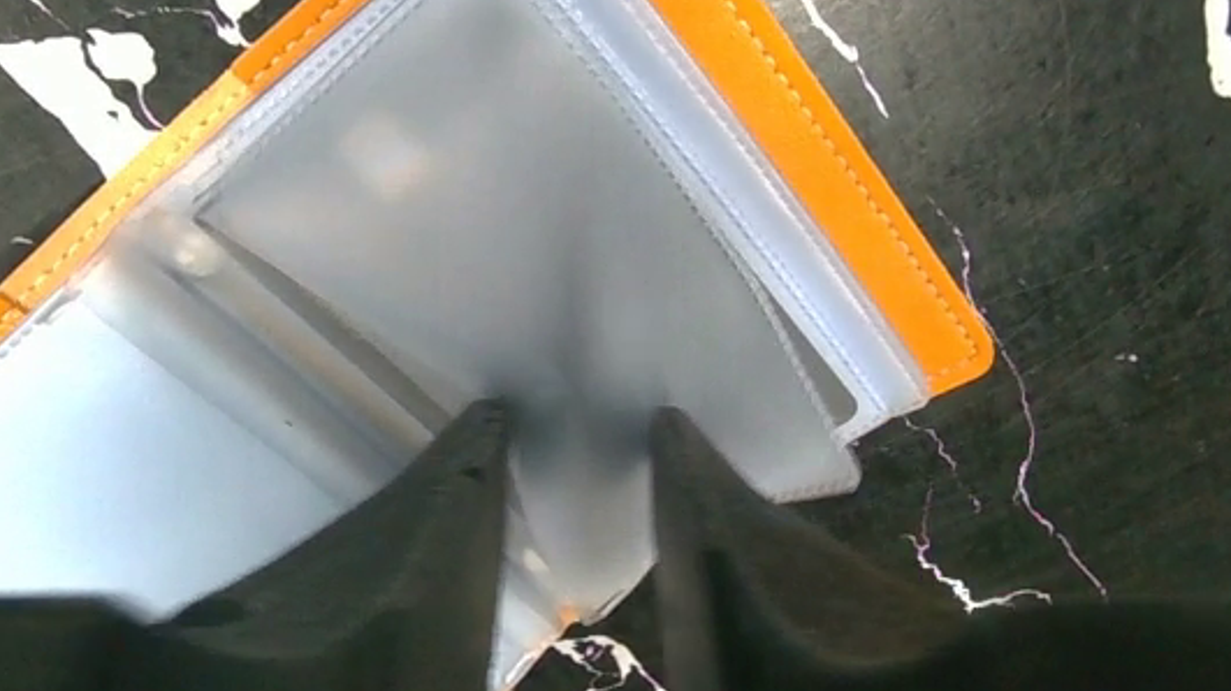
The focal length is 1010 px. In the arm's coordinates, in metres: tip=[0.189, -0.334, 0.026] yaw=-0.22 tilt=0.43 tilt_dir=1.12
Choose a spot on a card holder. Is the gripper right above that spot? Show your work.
Card holder: pixel (515, 188)
Where the gripper would land: (573, 427)
Offset right in the image ≈ -0.008 m
Offset up in the image ≈ 0.039 m
Image right, in the arm's axes = (cos(yaw), sin(yaw)) = (cos(-0.22), sin(-0.22)) = (0.976, -0.218)
Image up, in the arm's axes = (-sin(yaw), cos(yaw)) = (0.218, 0.976)
Move = offset right × image right + offset up × image up = -0.008 × (0.976, -0.218) + 0.039 × (0.218, 0.976) = (0.001, 0.040) m
Goal = tip + move = (0.189, -0.334) + (0.001, 0.040) = (0.190, -0.294) m
Length of the move = √(0.001² + 0.040²) = 0.040 m
Lined up (within 0.02 m)? 0.040 ≥ 0.02, so no
